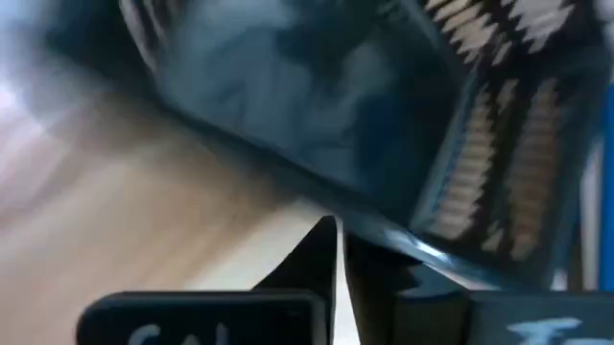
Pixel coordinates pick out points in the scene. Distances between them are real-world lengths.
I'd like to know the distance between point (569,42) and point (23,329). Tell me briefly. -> 209 mm or so.
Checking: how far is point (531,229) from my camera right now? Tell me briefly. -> 135 mm, roughly.
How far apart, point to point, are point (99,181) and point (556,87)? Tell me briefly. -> Best guess: 175 mm.
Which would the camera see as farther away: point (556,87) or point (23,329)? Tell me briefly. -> point (556,87)
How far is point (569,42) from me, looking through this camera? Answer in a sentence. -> I'd estimate 127 mm.
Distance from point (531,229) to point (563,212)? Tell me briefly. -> ~14 mm
